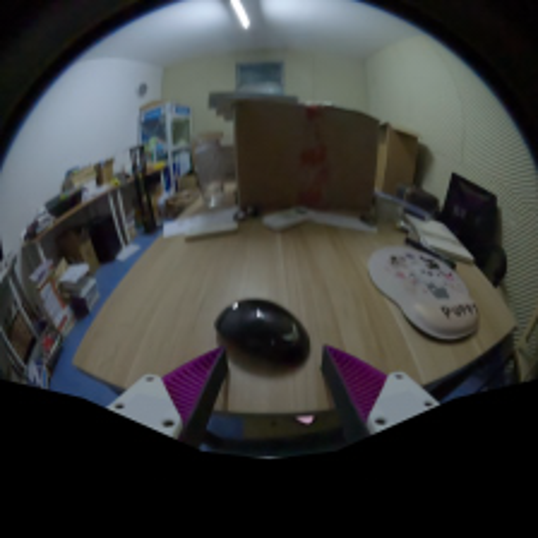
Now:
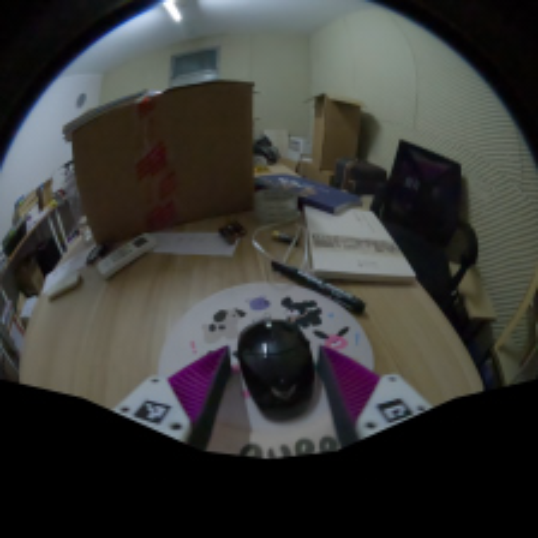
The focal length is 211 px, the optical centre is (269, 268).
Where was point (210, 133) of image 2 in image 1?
[355, 147]
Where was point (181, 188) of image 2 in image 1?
[330, 181]
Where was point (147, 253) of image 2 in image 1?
[308, 221]
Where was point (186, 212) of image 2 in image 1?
[328, 200]
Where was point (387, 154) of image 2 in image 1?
[440, 184]
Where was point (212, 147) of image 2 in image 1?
[355, 158]
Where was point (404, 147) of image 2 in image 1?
[455, 179]
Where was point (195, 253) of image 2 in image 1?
[351, 227]
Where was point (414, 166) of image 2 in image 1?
[462, 197]
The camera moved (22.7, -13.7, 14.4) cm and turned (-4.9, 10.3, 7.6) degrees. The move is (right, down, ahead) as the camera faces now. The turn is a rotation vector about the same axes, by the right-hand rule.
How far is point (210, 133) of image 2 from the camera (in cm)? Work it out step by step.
In image 1: (355, 147)
Lens distortion: too large to triangulate
Depth by eye: about 35.0 cm
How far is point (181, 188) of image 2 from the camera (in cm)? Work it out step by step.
In image 1: (330, 181)
Lens distortion: too large to triangulate
Depth by eye: about 40.1 cm
